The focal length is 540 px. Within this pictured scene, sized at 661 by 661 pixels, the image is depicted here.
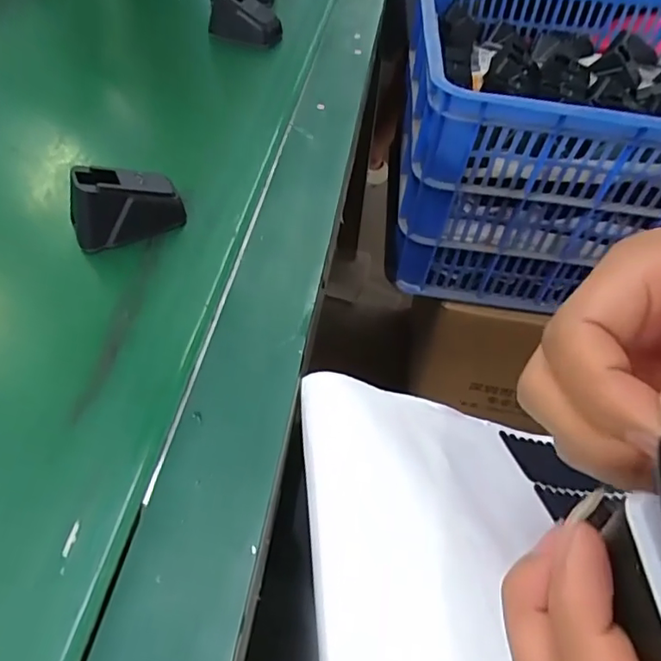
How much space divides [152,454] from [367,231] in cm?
139.7

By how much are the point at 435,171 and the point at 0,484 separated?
0.533 meters

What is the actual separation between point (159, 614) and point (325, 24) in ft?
1.788

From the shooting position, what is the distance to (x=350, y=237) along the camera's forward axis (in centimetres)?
136.1

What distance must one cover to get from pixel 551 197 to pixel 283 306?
444 millimetres

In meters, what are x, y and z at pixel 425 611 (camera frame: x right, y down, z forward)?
(0.039, 0.116, 0.233)

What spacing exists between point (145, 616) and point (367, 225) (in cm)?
145.9

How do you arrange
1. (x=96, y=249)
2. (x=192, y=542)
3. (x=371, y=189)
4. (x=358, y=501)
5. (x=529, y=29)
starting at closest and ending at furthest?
(x=192, y=542)
(x=358, y=501)
(x=96, y=249)
(x=529, y=29)
(x=371, y=189)

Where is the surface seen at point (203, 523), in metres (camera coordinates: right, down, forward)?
(-0.054, 0.082, 0.233)

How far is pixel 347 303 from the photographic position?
1.254 m

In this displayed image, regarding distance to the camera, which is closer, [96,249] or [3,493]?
[3,493]

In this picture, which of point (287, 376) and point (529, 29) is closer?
point (287, 376)

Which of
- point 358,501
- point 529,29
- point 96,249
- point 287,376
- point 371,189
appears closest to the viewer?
point 358,501

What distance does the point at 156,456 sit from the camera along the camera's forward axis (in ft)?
0.840

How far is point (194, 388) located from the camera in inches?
10.70

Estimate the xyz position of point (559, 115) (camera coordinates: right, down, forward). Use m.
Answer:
(0.226, -0.213, 0.537)

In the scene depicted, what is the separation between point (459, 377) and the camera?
86.6 centimetres

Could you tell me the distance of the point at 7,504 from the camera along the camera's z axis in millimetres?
236

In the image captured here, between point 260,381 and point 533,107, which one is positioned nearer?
point 260,381

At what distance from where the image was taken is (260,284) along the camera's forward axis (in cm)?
31.9

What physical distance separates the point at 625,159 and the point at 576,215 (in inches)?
3.29

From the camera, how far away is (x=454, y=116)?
1.827 feet

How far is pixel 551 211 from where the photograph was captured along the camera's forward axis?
651mm
